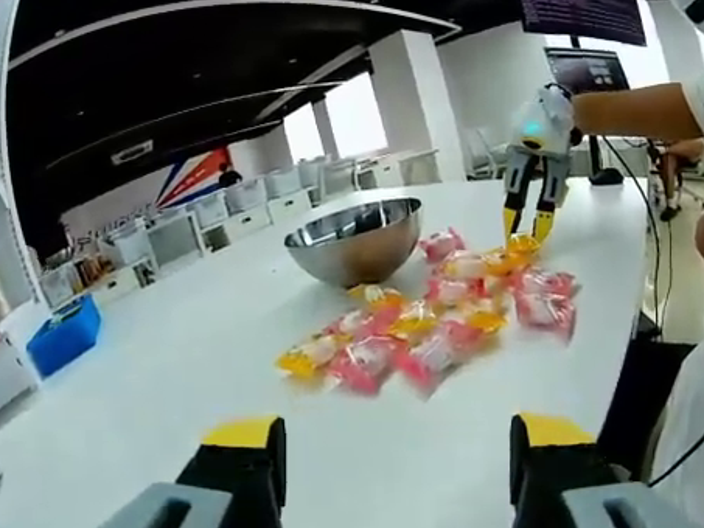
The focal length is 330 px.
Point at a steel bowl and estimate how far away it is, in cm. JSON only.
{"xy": [353, 239], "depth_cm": 36.1}
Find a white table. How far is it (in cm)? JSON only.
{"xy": [167, 398], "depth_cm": 28.4}
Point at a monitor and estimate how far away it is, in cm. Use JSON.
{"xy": [586, 69], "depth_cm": 81.7}
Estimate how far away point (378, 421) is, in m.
0.217
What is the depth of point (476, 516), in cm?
13.0
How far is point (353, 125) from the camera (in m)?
5.118
